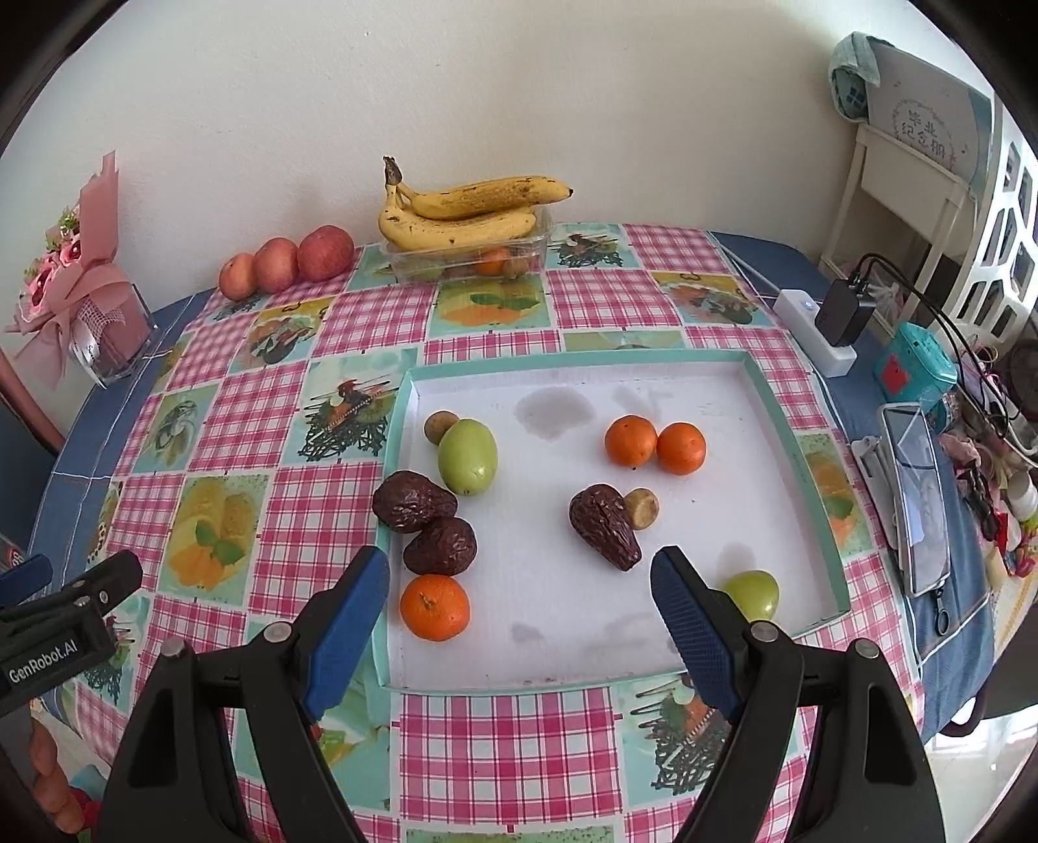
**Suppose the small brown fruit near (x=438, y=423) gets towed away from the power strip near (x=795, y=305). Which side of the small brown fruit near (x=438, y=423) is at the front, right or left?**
Left

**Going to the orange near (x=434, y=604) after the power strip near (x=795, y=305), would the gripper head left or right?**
Left

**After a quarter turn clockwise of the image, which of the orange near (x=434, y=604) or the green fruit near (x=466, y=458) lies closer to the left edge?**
The orange

